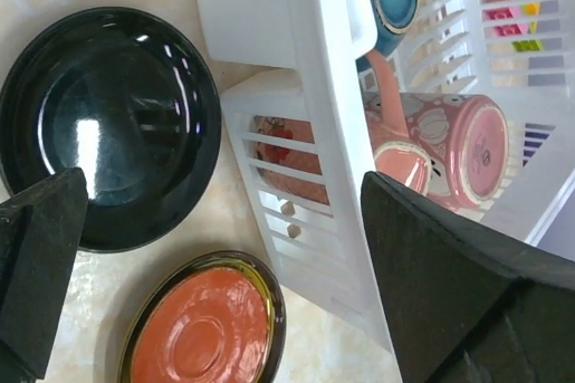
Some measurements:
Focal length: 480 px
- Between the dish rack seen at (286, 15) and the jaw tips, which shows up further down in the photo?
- The jaw tips
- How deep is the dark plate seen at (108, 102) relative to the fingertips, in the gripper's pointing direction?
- 12.1 centimeters
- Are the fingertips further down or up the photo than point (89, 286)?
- Up
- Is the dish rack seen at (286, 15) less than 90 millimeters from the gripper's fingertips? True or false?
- False
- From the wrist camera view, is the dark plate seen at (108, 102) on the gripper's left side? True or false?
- True
